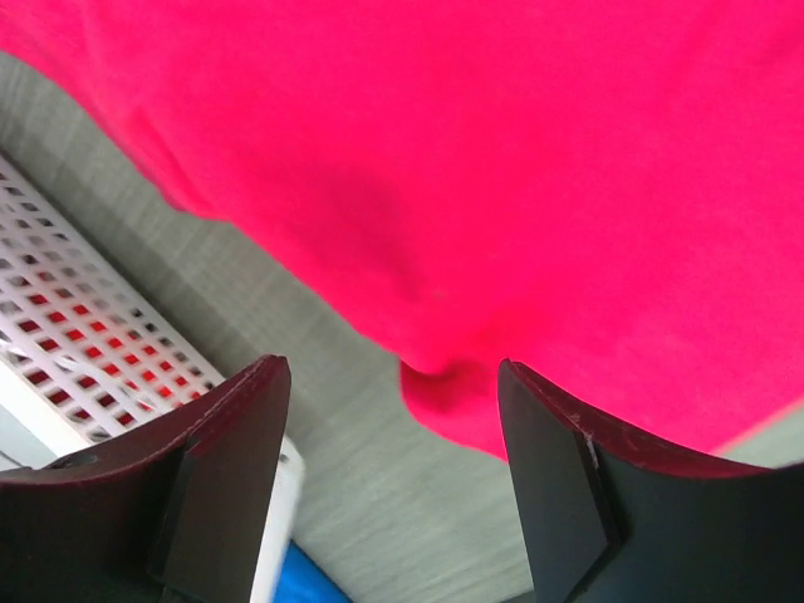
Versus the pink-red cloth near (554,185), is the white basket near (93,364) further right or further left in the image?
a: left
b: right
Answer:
a
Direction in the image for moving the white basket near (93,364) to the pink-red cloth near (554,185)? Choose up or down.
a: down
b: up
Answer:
b
